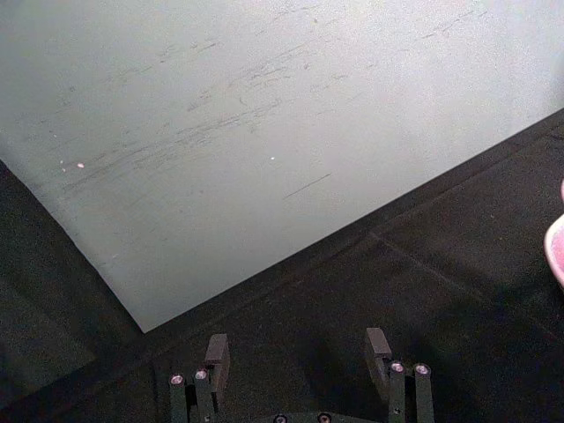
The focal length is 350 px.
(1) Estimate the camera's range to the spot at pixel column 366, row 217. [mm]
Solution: 459 mm
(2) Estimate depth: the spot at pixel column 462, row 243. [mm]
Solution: 356 mm
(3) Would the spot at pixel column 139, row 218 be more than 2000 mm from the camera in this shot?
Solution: No
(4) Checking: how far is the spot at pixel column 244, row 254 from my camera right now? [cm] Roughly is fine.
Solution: 77 cm
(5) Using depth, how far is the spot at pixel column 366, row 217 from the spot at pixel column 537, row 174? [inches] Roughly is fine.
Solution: 8 in
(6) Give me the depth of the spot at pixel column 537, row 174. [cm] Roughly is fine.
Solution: 41 cm
